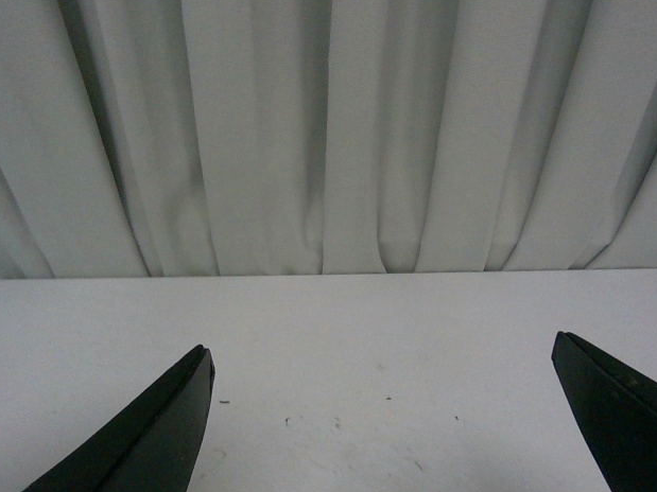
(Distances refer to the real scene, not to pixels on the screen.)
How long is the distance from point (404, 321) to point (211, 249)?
0.257m

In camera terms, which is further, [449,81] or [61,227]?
[61,227]

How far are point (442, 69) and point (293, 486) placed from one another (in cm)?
40.9

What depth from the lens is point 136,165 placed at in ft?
1.475

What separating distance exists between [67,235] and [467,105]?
0.482 meters

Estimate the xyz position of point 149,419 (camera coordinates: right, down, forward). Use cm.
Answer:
(-3.3, 3.2, 7.7)

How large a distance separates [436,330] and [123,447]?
456 millimetres

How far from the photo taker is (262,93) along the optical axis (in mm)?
417

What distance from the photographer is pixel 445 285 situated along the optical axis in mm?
568

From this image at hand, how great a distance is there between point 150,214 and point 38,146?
5.01 inches

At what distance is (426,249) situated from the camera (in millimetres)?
535

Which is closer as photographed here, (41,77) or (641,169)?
(41,77)

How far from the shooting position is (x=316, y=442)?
0.367 meters

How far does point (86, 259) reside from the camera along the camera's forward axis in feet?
1.761

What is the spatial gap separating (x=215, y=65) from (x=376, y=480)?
15.36 inches

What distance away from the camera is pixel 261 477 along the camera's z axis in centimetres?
34.0

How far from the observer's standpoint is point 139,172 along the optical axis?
0.456 metres

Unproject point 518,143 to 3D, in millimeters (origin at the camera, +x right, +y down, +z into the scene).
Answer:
(205, -111, 455)

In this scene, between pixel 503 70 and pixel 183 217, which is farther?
pixel 183 217

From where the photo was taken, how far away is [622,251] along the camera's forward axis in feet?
1.798

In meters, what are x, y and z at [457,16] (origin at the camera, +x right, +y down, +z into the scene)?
(0.120, -0.213, 0.392)
